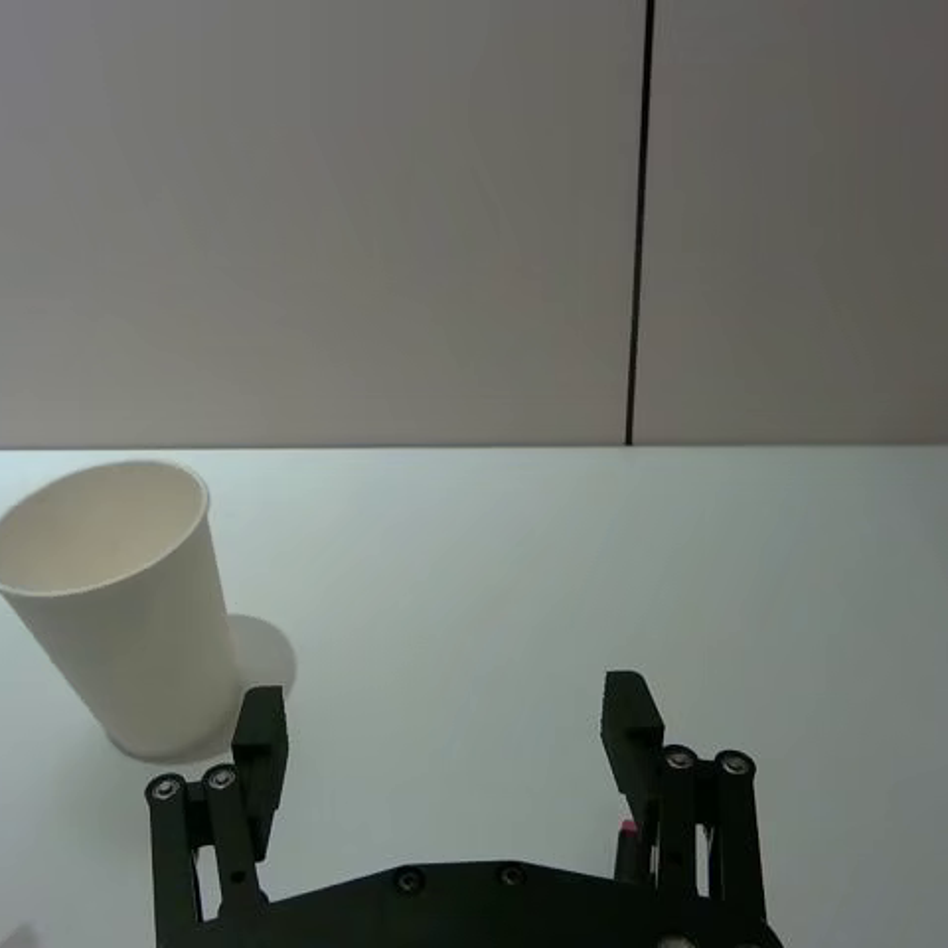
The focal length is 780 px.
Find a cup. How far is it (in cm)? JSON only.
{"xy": [101, 561], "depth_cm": 35.4}
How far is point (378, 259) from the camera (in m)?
0.471
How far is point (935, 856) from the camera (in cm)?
28.9
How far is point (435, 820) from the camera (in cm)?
32.1
